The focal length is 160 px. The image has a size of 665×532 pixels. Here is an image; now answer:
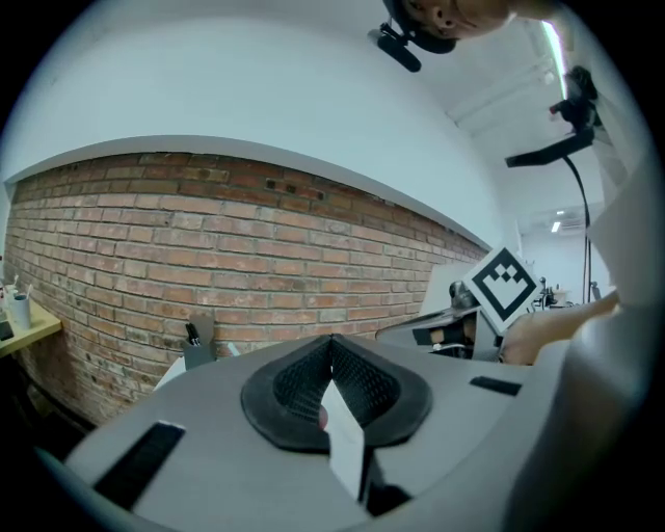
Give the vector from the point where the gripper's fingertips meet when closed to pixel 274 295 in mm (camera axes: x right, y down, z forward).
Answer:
(-198, 58, 394)

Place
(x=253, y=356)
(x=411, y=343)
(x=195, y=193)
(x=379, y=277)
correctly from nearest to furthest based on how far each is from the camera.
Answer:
(x=253, y=356), (x=411, y=343), (x=195, y=193), (x=379, y=277)

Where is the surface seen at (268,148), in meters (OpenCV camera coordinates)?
(-0.183, -0.335, 0.380)

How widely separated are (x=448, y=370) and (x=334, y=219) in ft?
1.957

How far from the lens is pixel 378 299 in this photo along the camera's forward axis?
2.244 ft

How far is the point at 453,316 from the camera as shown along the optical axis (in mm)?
137

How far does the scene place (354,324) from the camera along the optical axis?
0.627 meters

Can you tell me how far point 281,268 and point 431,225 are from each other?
3.063 ft

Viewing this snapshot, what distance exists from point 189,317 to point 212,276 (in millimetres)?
149

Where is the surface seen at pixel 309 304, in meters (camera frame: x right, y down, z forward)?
(-0.080, 0.153, 0.551)

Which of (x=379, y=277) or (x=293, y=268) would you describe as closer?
(x=293, y=268)

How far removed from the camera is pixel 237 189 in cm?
45.7

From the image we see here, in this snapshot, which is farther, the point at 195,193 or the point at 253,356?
the point at 195,193

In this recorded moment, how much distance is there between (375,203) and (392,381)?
74.7cm

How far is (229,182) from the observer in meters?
0.444

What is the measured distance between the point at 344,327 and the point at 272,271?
0.357 metres

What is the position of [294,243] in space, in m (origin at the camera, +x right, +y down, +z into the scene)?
(-0.130, -0.067, 0.541)

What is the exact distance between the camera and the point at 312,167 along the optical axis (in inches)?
18.90

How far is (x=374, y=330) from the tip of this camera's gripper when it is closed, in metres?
0.645

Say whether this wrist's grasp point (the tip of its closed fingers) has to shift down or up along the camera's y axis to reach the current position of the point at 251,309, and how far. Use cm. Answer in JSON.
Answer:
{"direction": "down", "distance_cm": 9.9}

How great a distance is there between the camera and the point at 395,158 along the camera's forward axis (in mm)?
585

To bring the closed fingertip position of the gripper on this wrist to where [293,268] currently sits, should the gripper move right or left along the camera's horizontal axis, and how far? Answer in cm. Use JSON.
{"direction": "left", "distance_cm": 13.9}

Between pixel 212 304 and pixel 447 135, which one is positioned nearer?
pixel 212 304

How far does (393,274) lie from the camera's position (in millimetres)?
727

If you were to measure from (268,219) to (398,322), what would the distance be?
754 millimetres

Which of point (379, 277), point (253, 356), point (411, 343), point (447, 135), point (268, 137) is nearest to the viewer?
point (253, 356)

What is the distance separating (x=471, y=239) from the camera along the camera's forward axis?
3.557 feet
